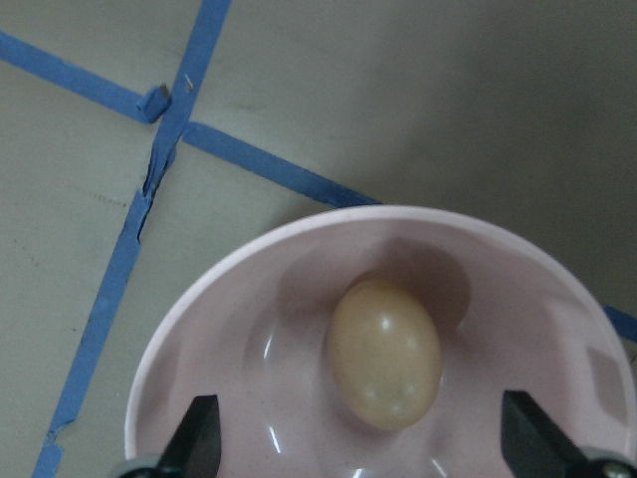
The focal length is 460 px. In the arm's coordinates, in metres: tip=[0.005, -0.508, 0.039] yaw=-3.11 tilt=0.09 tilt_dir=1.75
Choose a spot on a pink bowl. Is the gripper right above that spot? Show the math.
Pink bowl: at (242, 339)
Spot straight below the gripper: (355, 398)
Gap right in the picture ≈ -0.043 m
Gap up in the picture ≈ 0.016 m
Picture right, in the arm's axes = (cos(yaw), sin(yaw)) = (cos(-3.11), sin(-3.11)) = (-1.000, -0.032)
Picture up, in the arm's axes = (-sin(yaw), cos(yaw)) = (0.032, -1.000)
Move = gap right × picture right + gap up × picture up = -0.043 × (-1.000, -0.032) + 0.016 × (0.032, -1.000) = (0.044, -0.015) m
New position = tip + move = (0.005, -0.508) + (0.044, -0.015) = (0.049, -0.523) m
Length of the move = √(0.044² + (-0.015)²) = 0.046 m
Lined up (within 0.02 m)? 0.046 ≥ 0.02, so no
